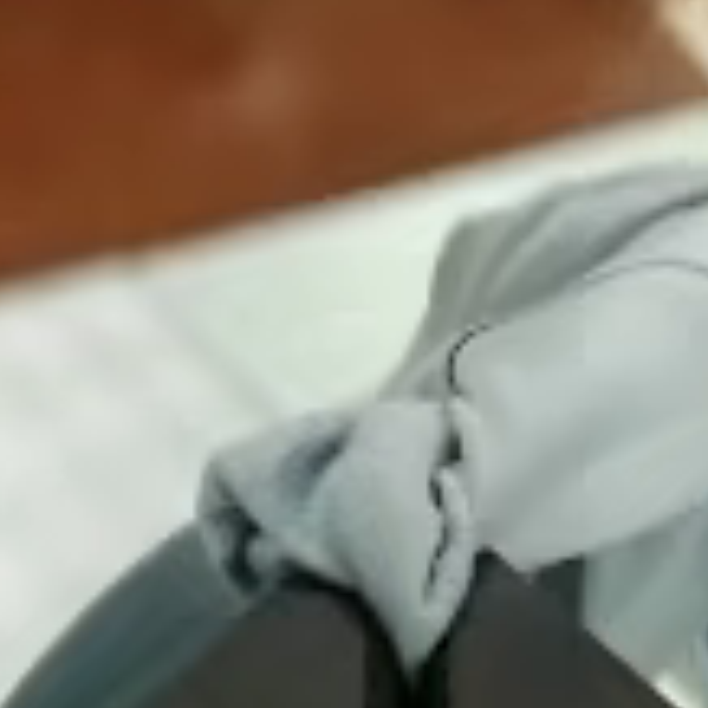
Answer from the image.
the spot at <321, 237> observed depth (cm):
136
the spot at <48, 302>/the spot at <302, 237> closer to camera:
spot at <48, 302>
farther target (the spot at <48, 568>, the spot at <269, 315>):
spot at <269, 315>
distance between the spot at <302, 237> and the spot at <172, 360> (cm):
25
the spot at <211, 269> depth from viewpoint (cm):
125
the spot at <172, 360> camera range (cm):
114
